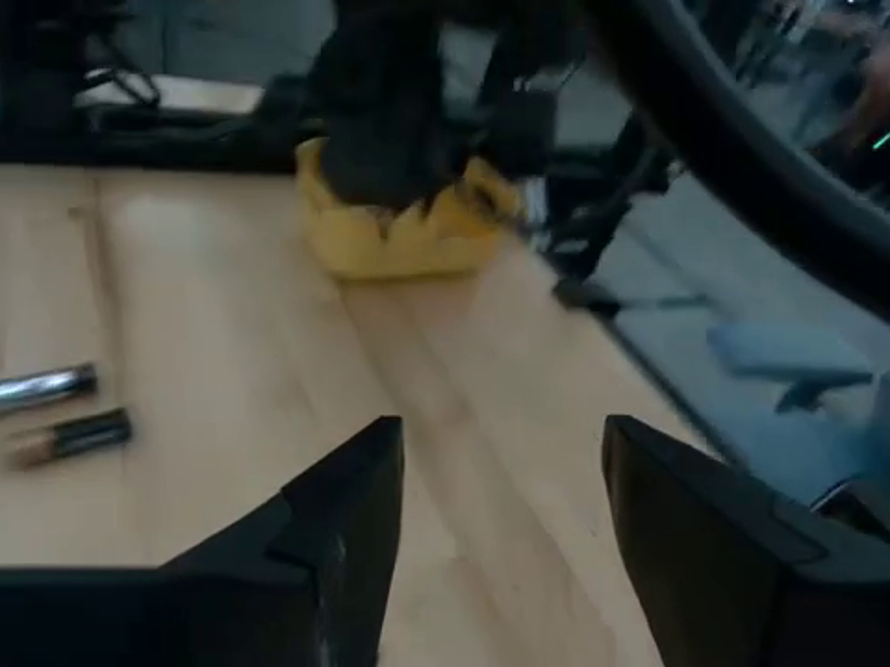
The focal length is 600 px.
**Left/right offset of the yellow bin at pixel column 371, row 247 with respect to the end effector? A rough figure will do. Use a full sentence.**
Seen from the wrist camera, the yellow bin is offset from the fingertips by 0.06 meters to the left.

**From the tips of the fingers, how far forward along the approach axis is the yellow bin? A rough figure will do. Use a full sentence.**
In the pointing direction, the distance still to close between the jaws and the yellow bin is 0.30 meters.

